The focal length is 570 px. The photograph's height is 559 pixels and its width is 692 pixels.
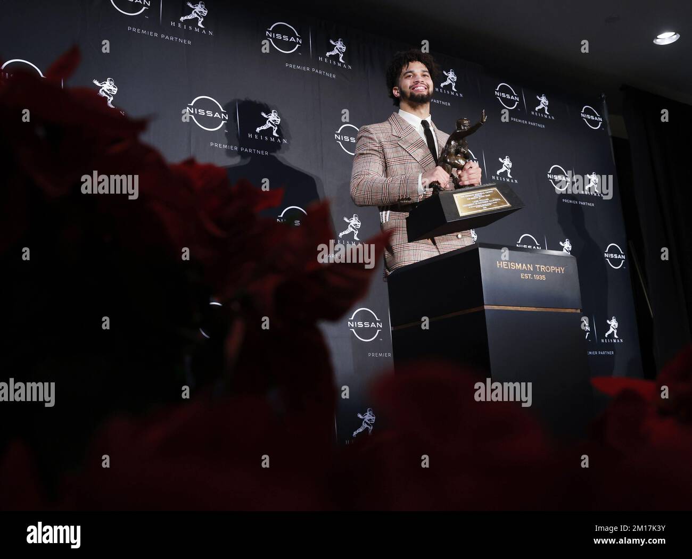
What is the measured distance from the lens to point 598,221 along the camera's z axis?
3715mm

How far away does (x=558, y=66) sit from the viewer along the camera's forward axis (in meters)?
3.67

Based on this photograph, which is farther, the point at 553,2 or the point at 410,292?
the point at 553,2

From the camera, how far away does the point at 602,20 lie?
325 centimetres

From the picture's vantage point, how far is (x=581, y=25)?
330 centimetres

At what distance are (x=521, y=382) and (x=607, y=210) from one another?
316 centimetres

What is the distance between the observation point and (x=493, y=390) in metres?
0.20

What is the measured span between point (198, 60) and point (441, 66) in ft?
4.78

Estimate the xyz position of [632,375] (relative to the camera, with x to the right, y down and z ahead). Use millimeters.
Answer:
(1659, 556, 3314)

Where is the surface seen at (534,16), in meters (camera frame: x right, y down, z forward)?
(1.06, -1.48, 3.22)

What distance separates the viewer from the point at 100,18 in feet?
7.61

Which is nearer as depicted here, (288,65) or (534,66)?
(288,65)

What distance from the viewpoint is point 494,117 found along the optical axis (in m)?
3.45

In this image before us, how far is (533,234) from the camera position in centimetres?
339

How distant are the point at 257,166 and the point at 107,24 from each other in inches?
32.4

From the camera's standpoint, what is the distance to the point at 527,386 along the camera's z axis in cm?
100

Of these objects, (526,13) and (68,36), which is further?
(526,13)

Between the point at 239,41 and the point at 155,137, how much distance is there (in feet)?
2.24

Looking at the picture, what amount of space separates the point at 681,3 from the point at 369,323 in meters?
2.46

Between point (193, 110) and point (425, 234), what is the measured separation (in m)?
1.61

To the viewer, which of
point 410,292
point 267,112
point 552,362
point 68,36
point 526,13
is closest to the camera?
point 552,362

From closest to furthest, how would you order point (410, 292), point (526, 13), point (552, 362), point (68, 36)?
point (552, 362), point (410, 292), point (68, 36), point (526, 13)

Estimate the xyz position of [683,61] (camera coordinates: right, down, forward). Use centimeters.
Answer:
(217, -140, 367)
